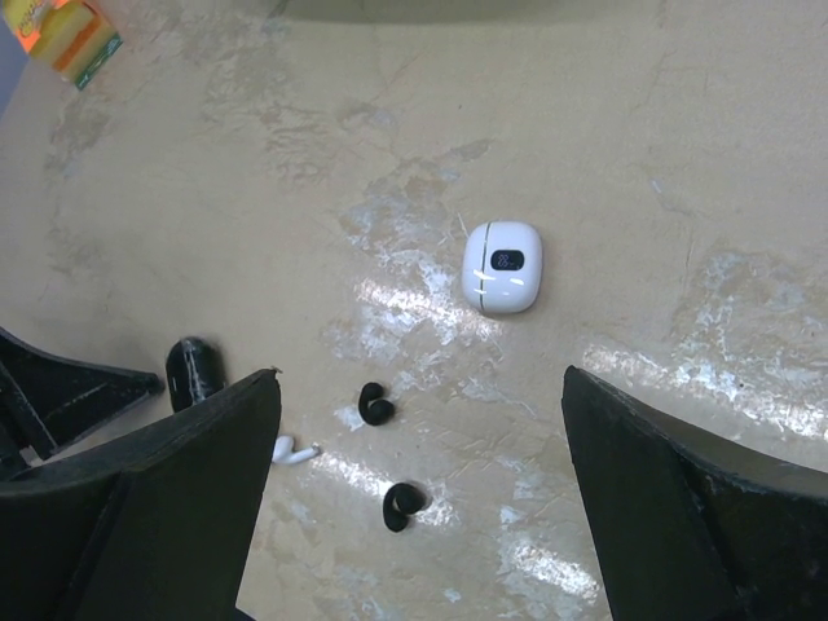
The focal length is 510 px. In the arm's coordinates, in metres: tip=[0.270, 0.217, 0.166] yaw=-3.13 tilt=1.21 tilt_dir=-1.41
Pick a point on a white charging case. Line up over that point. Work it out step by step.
White charging case: pixel (505, 251)
Going straight down, the gripper lands at: (524, 425)
Offset right in the image ≈ 0.001 m
Offset up in the image ≈ 0.092 m
Image right, in the arm's axes = (cos(yaw), sin(yaw)) = (cos(-3.13), sin(-3.13)) = (-1.000, -0.012)
Image up, in the arm's axes = (-sin(yaw), cos(yaw)) = (0.012, -1.000)
Move = offset right · image right + offset up · image up = 0.001 · (-1.000, -0.012) + 0.092 · (0.012, -1.000) = (0.000, -0.092) m
Target = tip + move = (0.270, 0.217) + (0.000, -0.092) = (0.270, 0.125) m
Distance to move = √(0.000² + (-0.092)²) = 0.092 m
Lined up before moving (within 0.02 m)? 0.092 ≥ 0.02, so no
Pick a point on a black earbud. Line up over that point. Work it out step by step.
Black earbud: pixel (378, 413)
Going straight down, the gripper lands at: (524, 425)
Offset right in the image ≈ -0.084 m
Offset up in the image ≈ 0.009 m
Image right, in the arm's axes = (cos(yaw), sin(yaw)) = (cos(-3.13), sin(-3.13)) = (-1.000, -0.012)
Image up, in the arm's axes = (-sin(yaw), cos(yaw)) = (0.012, -1.000)
Move = offset right · image right + offset up · image up = -0.084 · (-1.000, -0.012) + 0.009 · (0.012, -1.000) = (0.084, -0.008) m
Target = tip + move = (0.270, 0.217) + (0.084, -0.008) = (0.354, 0.209) m
Distance to move = √(0.084² + (-0.008)²) = 0.084 m
Lined up before moving (within 0.02 m)? 0.084 ≥ 0.02, so no
